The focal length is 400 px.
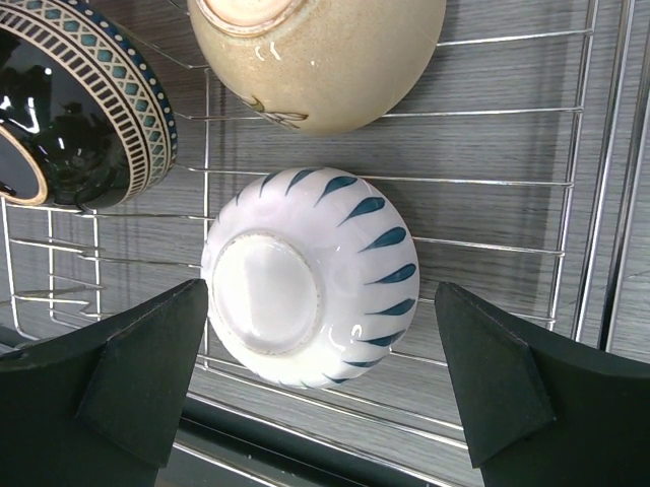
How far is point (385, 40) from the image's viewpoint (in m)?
0.15

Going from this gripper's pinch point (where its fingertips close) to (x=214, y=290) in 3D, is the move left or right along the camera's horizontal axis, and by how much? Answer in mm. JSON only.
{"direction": "left", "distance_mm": 48}

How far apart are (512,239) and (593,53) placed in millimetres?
89

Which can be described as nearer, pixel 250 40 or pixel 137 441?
pixel 137 441

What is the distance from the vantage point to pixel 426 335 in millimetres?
222

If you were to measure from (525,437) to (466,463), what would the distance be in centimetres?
16.5

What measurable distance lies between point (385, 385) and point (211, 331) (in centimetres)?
13.2

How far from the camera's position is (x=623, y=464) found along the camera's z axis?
2.40 inches

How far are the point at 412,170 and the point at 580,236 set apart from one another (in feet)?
0.28

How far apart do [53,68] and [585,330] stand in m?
0.27

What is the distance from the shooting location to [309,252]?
0.530 ft

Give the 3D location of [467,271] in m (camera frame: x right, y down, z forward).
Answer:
(0.074, 0.015, 0.208)

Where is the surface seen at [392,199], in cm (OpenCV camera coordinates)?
(3.7, -2.4, 22.1)

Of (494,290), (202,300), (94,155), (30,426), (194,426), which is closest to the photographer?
(30,426)

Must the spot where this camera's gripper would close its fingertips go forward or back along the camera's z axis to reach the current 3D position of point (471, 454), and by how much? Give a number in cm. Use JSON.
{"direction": "back", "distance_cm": 3.5}

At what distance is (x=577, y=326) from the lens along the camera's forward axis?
0.620 ft

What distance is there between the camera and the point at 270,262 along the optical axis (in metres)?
0.17

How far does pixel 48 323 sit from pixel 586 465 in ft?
1.45

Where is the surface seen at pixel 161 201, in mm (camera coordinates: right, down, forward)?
(-122, -31, 295)

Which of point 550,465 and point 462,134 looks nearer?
point 550,465

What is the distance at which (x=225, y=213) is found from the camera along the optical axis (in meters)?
0.19

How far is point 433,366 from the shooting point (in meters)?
0.22

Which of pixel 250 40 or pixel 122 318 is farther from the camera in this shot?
pixel 250 40

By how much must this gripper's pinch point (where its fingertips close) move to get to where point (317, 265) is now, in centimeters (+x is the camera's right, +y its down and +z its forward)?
(-0.1, -0.9, 1.1)

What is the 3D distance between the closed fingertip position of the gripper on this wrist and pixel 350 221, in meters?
0.03

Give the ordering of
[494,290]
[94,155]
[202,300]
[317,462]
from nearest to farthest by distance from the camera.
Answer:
[202,300] < [94,155] < [494,290] < [317,462]

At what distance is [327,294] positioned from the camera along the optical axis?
0.527ft
